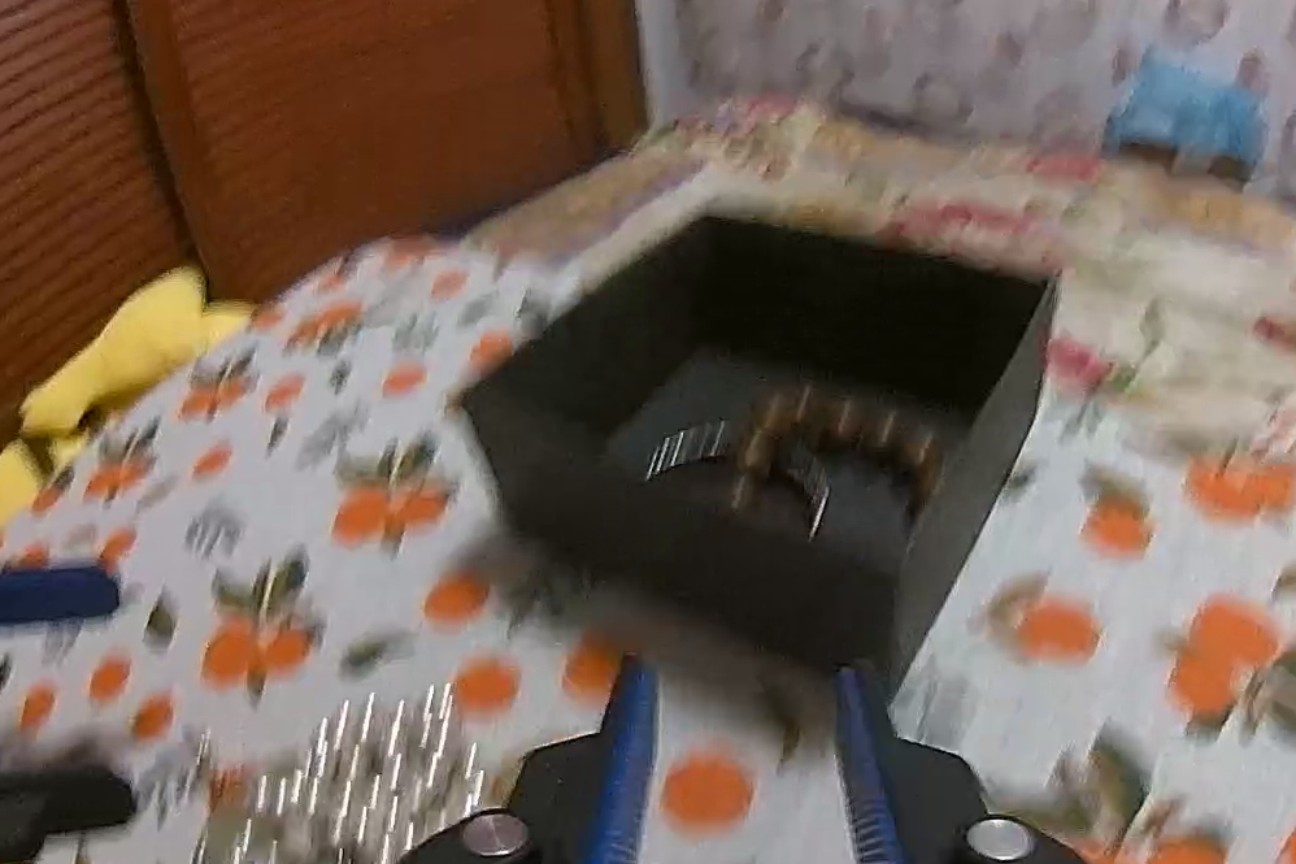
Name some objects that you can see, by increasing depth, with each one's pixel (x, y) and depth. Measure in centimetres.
1. silver bangle: [792, 465]; 24.5 cm
2. brown bead bracelet: [831, 424]; 24.5 cm
3. black box: [725, 313]; 29.5 cm

